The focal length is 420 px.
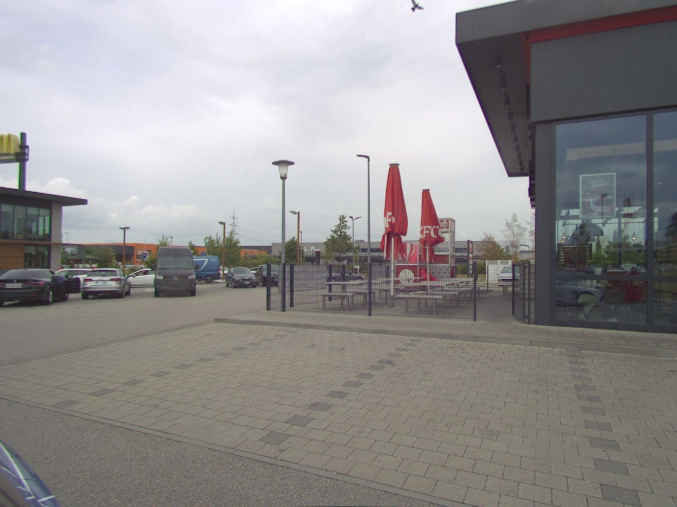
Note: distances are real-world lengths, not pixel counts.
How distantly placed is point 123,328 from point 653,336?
1016 cm

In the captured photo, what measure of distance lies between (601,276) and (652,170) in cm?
210

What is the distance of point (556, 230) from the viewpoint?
8.41 meters

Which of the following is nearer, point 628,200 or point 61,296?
point 61,296

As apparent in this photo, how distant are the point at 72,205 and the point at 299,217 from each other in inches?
1290

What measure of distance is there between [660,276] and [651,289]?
27 centimetres

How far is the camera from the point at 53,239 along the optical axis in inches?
1952

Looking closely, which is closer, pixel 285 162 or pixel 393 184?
pixel 285 162

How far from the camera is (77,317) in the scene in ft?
39.9

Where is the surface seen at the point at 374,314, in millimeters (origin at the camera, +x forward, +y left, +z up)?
(10413, -889, -1452)

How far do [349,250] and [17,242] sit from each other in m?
35.0

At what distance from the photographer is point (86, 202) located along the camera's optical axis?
168ft

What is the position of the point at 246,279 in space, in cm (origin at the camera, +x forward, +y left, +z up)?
(2987, 644, -174)

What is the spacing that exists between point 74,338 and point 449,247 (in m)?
17.7

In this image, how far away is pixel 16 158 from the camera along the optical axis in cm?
6154

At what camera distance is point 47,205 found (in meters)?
48.9

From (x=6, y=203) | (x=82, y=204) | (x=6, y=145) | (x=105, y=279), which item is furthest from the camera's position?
(x=6, y=145)

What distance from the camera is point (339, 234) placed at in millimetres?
39336

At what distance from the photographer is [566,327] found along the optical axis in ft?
25.5

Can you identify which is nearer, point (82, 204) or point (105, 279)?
point (105, 279)

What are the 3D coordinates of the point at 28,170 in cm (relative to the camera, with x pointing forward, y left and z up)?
(6118, 4428, 1151)

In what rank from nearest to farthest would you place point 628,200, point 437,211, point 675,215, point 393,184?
1. point 393,184
2. point 437,211
3. point 628,200
4. point 675,215

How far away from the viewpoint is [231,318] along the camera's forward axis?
978 cm
